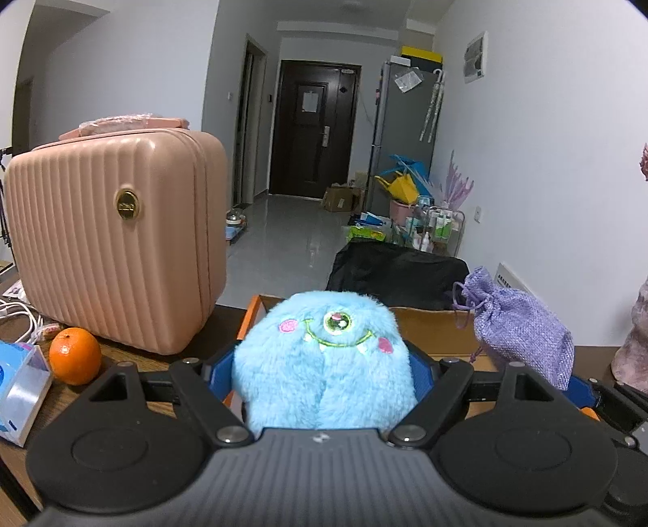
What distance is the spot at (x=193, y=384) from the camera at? 82 millimeters
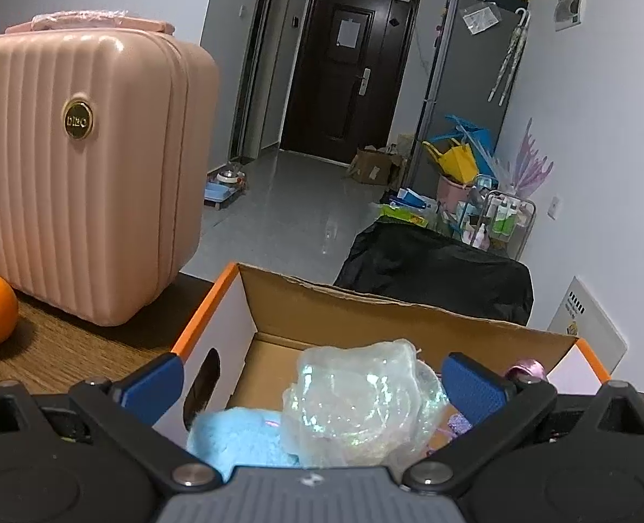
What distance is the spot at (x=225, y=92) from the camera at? 2781 millimeters
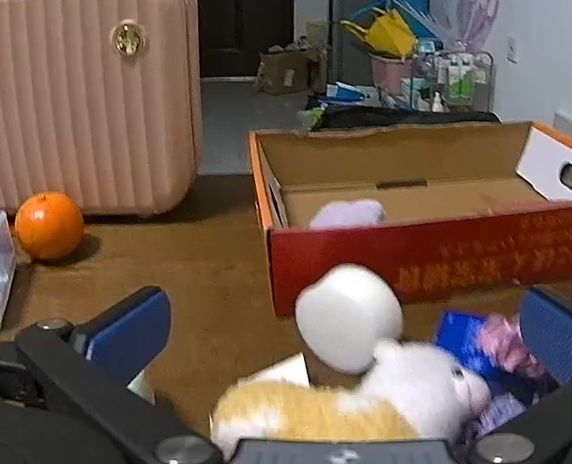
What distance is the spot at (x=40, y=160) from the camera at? 482 millimeters
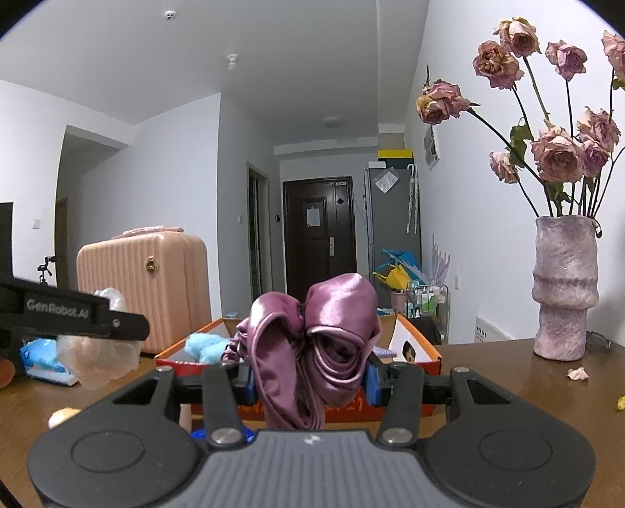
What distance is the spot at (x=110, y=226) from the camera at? 2897 millimeters
